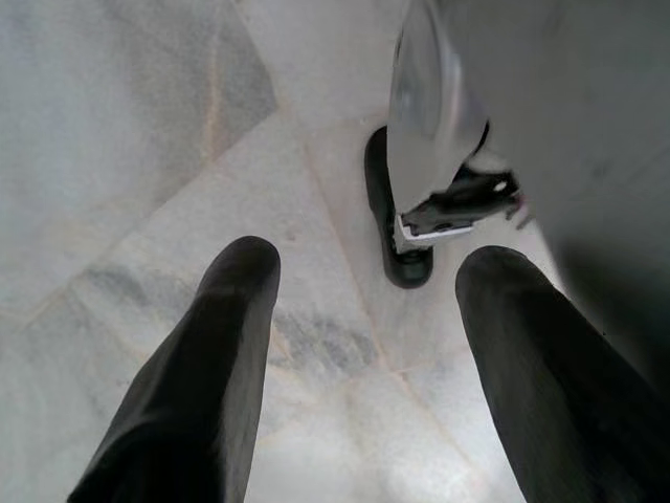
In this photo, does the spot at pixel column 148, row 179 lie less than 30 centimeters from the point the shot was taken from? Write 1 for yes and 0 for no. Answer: 0
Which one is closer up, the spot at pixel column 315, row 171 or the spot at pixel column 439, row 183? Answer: The spot at pixel column 439, row 183
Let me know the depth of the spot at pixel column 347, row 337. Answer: Around 56.0 centimeters
